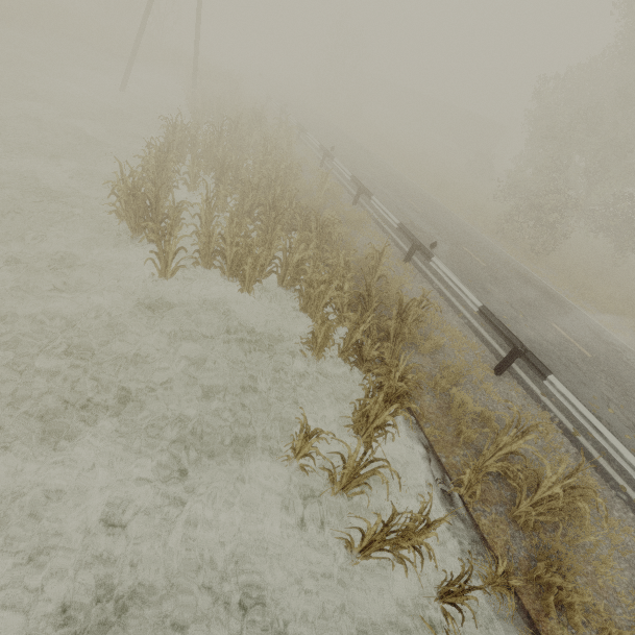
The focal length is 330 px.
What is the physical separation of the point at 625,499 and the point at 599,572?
6.81 ft

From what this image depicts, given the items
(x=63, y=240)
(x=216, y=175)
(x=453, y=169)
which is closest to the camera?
(x=63, y=240)

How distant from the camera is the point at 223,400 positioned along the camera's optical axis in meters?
6.05

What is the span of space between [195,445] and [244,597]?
2.12 metres

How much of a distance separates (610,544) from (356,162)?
2150 centimetres

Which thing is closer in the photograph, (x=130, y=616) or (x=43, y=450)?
(x=130, y=616)

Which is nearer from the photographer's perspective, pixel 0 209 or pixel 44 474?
pixel 44 474

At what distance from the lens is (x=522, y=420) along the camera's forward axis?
24.3ft

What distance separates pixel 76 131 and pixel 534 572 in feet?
60.5

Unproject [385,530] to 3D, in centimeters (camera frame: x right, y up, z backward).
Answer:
(85, -267, -419)

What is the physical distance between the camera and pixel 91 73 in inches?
798

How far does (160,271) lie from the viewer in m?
7.48

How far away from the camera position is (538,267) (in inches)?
684

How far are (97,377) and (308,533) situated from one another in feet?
13.9

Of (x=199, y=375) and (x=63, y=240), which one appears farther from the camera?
(x=63, y=240)

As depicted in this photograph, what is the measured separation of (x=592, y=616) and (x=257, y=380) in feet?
19.8

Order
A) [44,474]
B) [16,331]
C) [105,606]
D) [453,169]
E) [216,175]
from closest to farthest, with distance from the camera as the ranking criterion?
[105,606]
[44,474]
[16,331]
[216,175]
[453,169]

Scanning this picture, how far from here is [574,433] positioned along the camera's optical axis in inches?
290

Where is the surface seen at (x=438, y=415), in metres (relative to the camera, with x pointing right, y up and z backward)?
(2.44, -1.98, -6.77)

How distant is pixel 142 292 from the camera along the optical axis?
746cm

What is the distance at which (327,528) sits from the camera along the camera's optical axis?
196 inches
